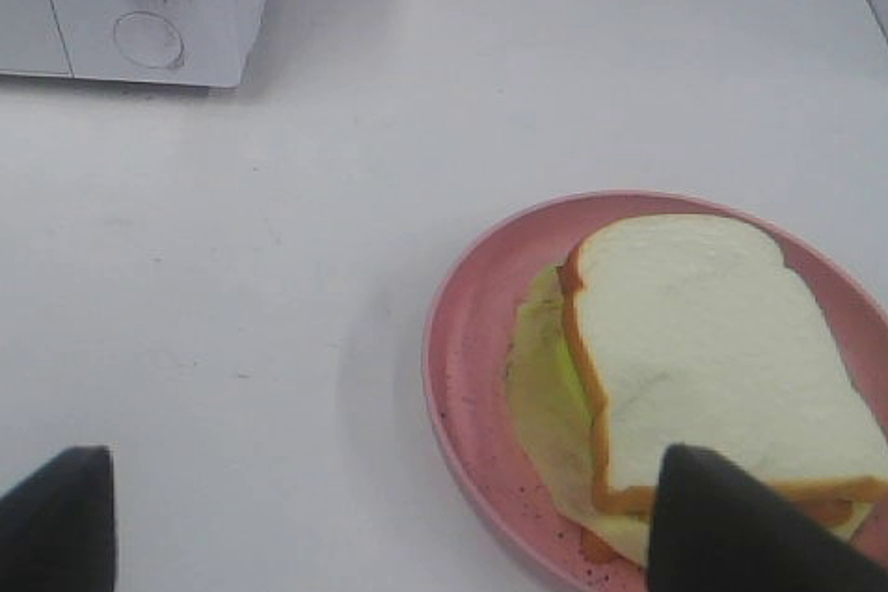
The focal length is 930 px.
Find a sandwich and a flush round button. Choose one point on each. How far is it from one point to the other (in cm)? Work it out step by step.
Sandwich: at (674, 330), depth ≈ 37.1 cm
Flush round button: at (149, 41), depth ≈ 49.4 cm
Gap in the image plane ≈ 28.0 cm
Depth gap = 49.4 - 37.1 = 12.3 cm
Straight-line distance = √(gap in the image plane² + depth gap²) = √(28.0² + 12.3²) = 30.6 cm
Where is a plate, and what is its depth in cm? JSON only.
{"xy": [468, 336], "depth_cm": 42.1}
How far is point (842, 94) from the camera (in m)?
0.555
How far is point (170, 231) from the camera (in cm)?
47.1
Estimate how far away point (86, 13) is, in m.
0.483
